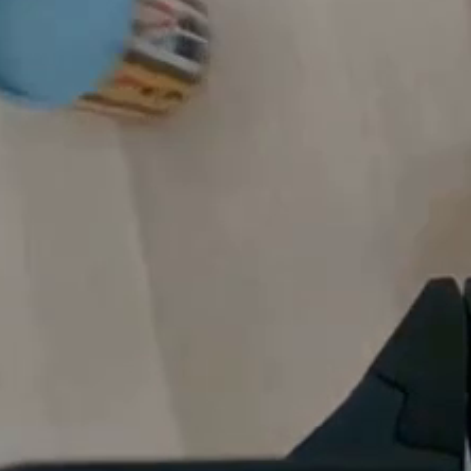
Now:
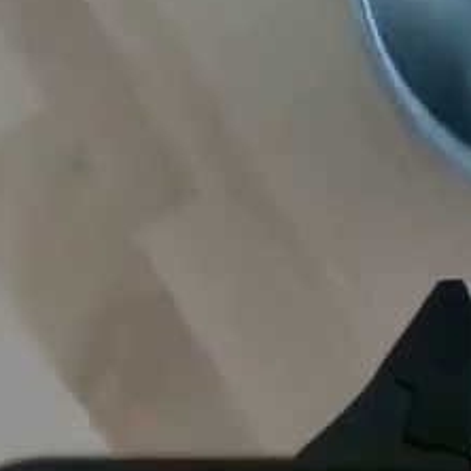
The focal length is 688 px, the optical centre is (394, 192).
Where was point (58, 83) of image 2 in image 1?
out of view
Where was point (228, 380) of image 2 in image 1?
out of view
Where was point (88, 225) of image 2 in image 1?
out of view
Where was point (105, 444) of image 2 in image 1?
hidden
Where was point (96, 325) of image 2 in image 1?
hidden
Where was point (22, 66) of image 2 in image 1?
out of view
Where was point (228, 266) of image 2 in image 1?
out of view
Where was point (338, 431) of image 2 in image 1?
on the gripper
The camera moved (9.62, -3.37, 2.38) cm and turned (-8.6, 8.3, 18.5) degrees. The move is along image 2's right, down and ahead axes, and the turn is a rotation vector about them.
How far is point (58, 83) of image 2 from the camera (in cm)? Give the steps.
Same point in image 1: out of view, so can't triangulate
Depth ≈ 21.5 cm
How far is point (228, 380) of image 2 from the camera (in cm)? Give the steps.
Same point in image 1: out of view, so can't triangulate
Depth ≈ 23.3 cm
